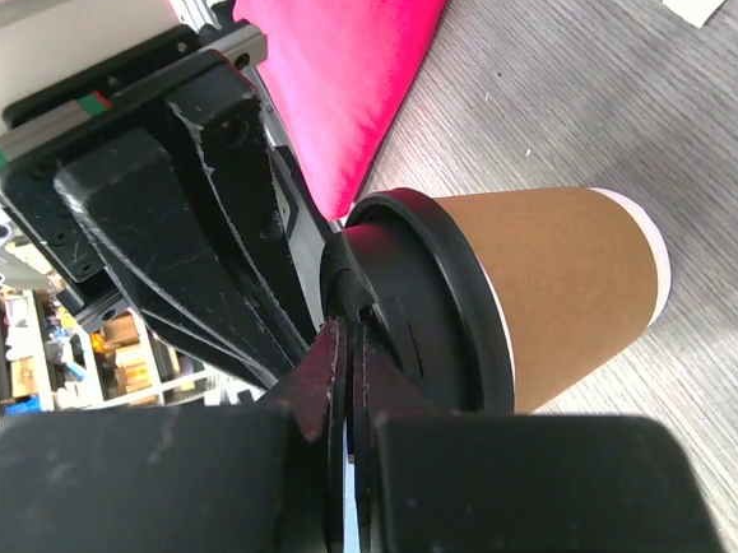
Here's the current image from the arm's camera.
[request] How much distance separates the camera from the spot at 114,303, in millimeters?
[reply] 177
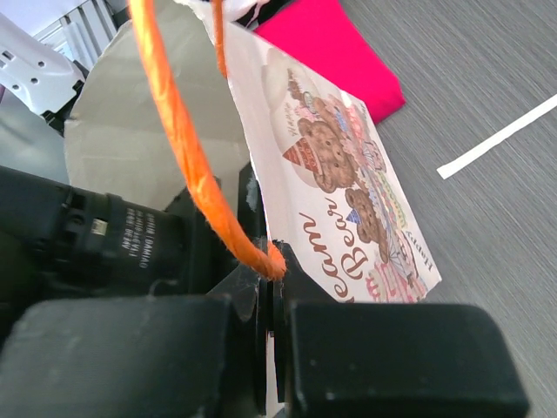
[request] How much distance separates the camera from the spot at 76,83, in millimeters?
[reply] 364
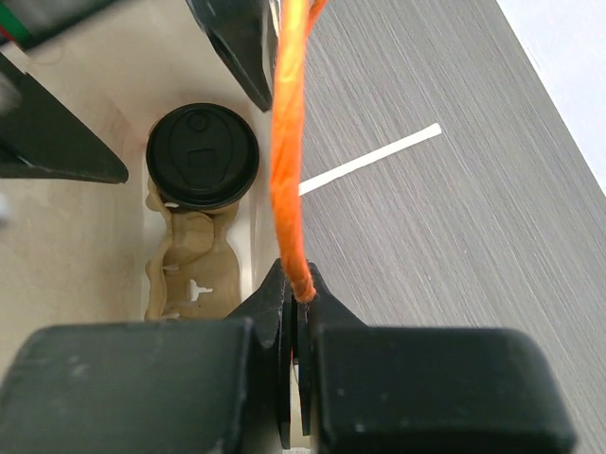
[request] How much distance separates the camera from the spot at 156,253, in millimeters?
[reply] 323
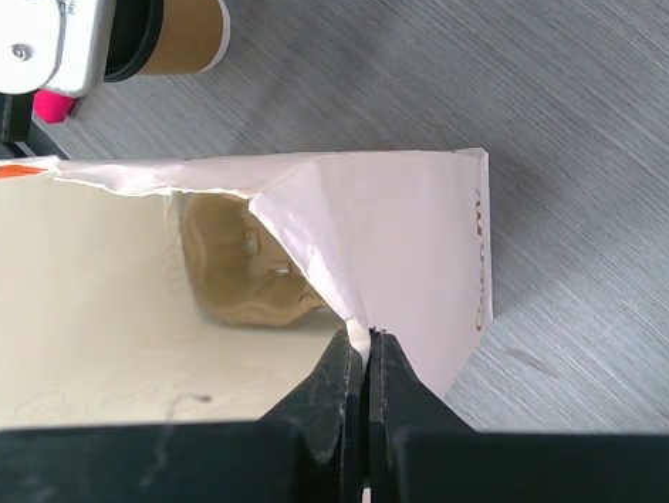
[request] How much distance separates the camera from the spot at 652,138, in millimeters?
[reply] 307
